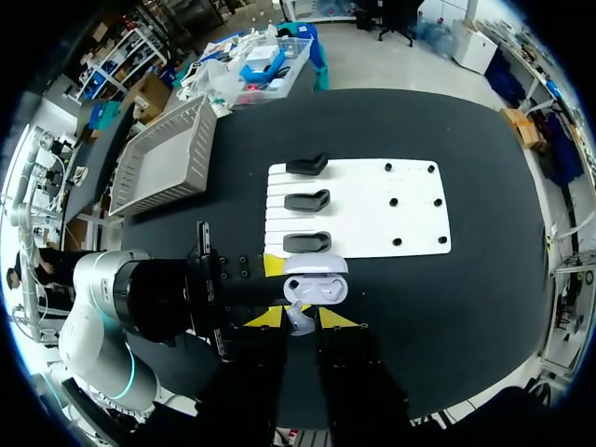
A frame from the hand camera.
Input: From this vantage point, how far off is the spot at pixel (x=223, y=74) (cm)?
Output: 65.0
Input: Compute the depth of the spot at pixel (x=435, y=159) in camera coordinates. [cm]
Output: 28.2
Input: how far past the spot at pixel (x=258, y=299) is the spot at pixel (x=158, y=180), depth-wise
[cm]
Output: 24.7
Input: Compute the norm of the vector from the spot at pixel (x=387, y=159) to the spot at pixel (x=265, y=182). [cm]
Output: 21.5
